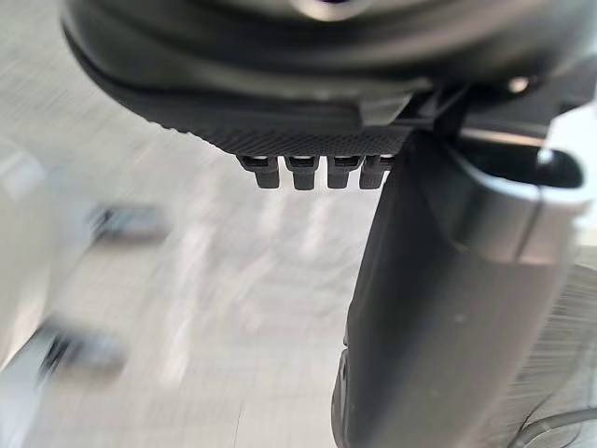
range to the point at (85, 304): 21.1 inches
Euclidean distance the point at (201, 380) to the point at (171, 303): 7.7 inches
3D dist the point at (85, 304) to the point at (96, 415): 9.0 inches
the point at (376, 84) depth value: 1.8 inches
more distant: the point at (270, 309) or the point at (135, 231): the point at (270, 309)
